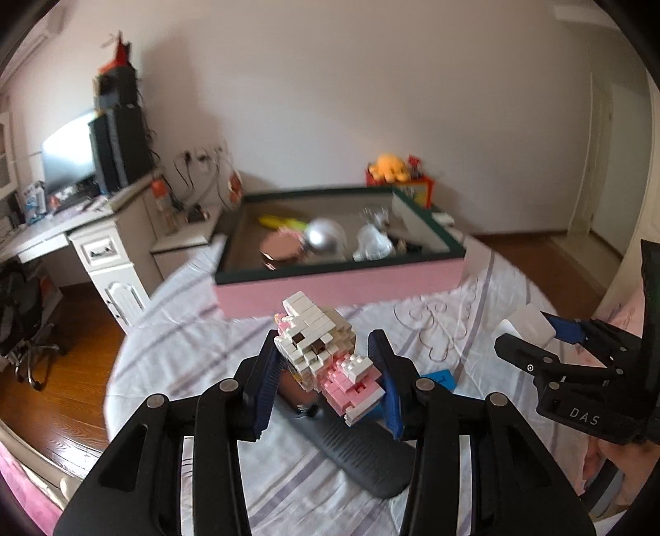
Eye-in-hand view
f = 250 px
(1) In terms of distance to the camera, which is greater: point (436, 328) or point (324, 105)?
Solution: Of point (436, 328) and point (324, 105), the more remote from the camera is point (324, 105).
(2) the depth at point (520, 202), in mm?
Solution: From where the picture was taken, point (520, 202) is about 1647 millimetres away.
(3) Which of point (489, 332) and point (449, 92) is at the front, depth-wise?
Solution: Comparing how far point (489, 332) and point (449, 92) are from the camera, the nearer is point (489, 332).
